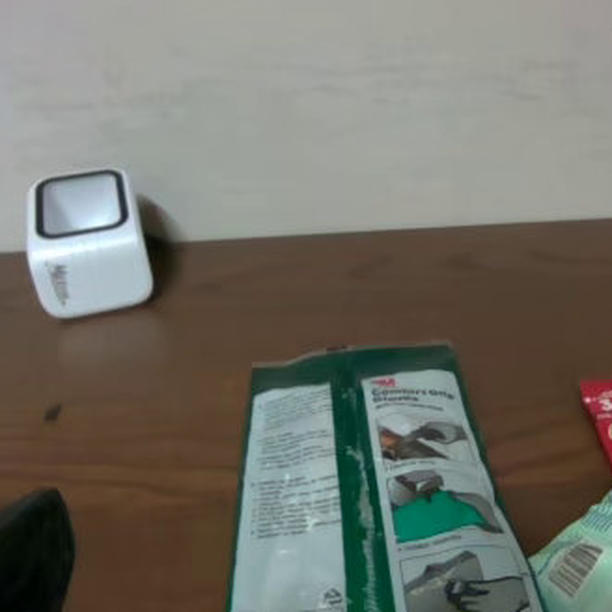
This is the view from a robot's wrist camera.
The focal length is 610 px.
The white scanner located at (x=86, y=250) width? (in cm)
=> 8.5 cm.
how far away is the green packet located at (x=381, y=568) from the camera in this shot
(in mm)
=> 259 mm.
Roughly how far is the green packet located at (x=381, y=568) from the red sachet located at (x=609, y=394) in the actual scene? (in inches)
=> 7.2 in.
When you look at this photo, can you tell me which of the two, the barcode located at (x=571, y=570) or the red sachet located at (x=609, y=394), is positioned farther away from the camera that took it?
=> The red sachet.
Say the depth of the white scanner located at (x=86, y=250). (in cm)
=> 46.5 cm.
